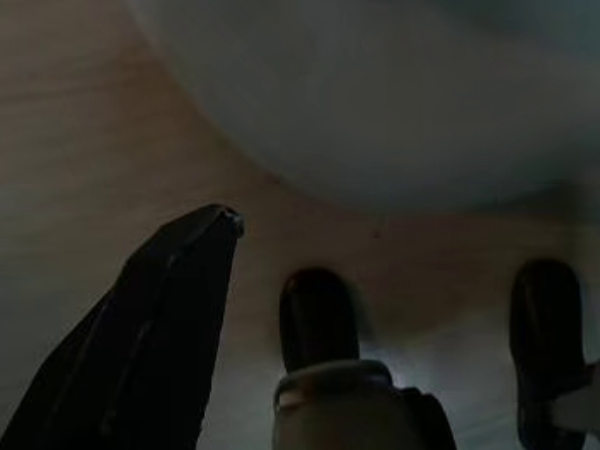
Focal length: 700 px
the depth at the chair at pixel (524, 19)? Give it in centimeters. 23.7 cm
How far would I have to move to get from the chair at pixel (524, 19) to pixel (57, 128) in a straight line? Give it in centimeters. 48.8 cm
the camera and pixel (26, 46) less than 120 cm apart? yes
